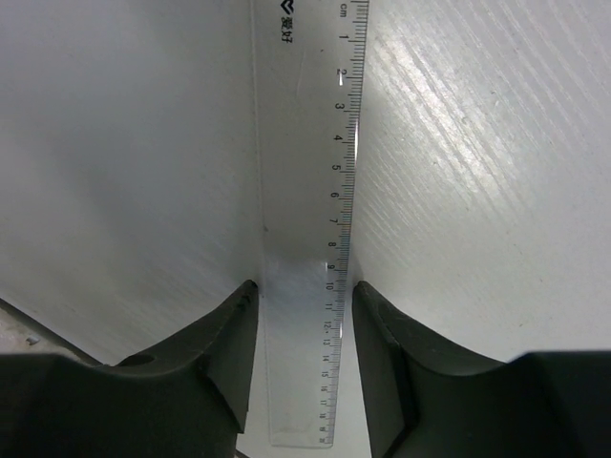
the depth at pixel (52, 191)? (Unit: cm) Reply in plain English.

In camera coordinates, pixel (52, 191) has a depth of 13.3 cm.

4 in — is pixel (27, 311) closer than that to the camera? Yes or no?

No

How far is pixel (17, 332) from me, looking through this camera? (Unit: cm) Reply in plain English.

Looking through the camera, pixel (17, 332) is about 16.3 cm away.

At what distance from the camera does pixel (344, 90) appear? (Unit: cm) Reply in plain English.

Pixel (344, 90) is at a depth of 11.3 cm.

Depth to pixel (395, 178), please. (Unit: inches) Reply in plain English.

The distance from the camera to pixel (395, 178) is 5.0 in.

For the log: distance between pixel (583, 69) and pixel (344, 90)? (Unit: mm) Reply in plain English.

Measured point to point, pixel (583, 69) and pixel (344, 90) are 70 mm apart.

